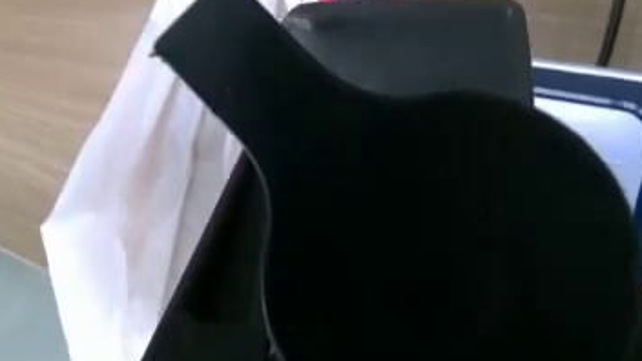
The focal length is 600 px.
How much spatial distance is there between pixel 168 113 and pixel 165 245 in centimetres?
8.4

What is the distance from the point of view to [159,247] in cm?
37.1

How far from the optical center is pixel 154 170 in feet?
1.242

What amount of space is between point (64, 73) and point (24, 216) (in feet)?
0.381

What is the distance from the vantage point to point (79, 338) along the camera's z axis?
1.052 ft

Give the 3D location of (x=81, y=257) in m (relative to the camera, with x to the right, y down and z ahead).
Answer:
(-0.139, 0.044, 0.348)

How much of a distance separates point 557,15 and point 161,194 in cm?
24.9

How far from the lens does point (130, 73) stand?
15.54 inches

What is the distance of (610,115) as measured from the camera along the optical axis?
21.9 cm

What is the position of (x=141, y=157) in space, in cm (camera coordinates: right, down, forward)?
(-11.4, -1.5, 38.1)

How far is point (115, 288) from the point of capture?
0.344 meters

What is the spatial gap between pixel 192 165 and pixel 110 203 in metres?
0.056

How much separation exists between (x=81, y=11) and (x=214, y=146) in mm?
207

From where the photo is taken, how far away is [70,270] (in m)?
0.343

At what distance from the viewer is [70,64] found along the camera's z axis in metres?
0.474

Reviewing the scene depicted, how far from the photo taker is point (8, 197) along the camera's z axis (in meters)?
0.481

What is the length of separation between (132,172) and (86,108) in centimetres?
10.8

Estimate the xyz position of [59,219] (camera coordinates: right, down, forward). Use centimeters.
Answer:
(-15.5, 2.3, 35.6)
